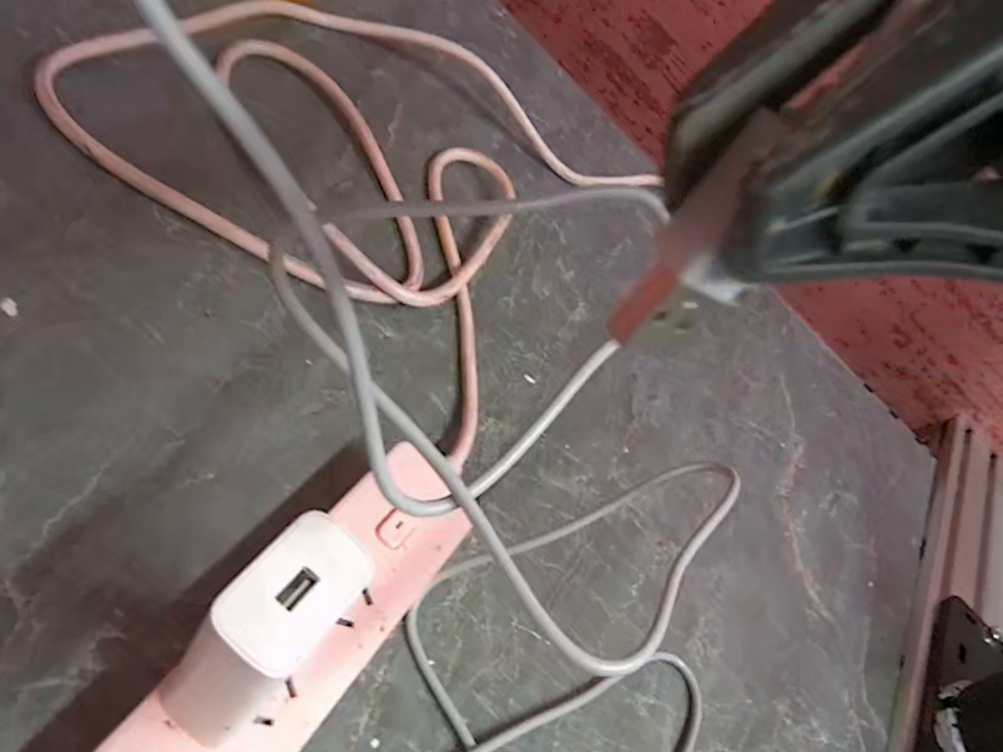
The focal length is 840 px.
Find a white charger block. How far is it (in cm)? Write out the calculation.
Position in the image: (303, 584)
Edges: (187, 732), (341, 527)
Size in pixels = √((341 − 187)² + (732 − 527)²) = 256 px
Real size ≈ 7.0 cm
Distance from the camera = focal length × real size / size in pixels = 840 × 7.0 / 256 = 23.0 cm
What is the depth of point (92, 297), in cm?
33.2
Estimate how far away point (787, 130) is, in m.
0.098
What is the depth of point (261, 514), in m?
0.325
